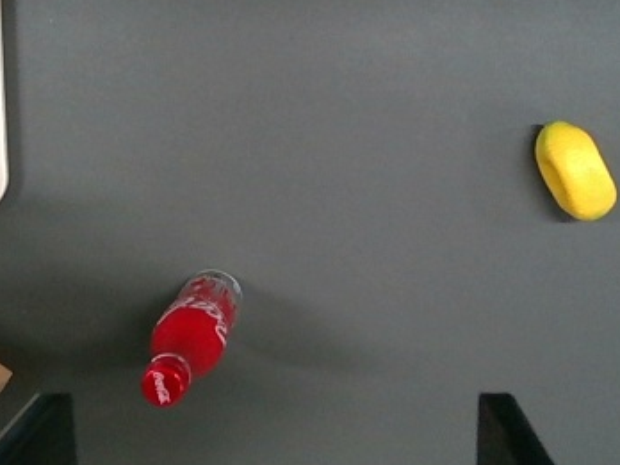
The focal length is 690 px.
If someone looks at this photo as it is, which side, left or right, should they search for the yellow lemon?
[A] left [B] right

[B]

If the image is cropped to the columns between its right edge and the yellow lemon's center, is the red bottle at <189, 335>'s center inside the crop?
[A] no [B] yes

[A]

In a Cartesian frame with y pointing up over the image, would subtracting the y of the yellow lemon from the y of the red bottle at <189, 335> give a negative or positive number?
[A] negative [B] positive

[A]

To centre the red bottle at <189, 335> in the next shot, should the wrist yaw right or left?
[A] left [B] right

[A]

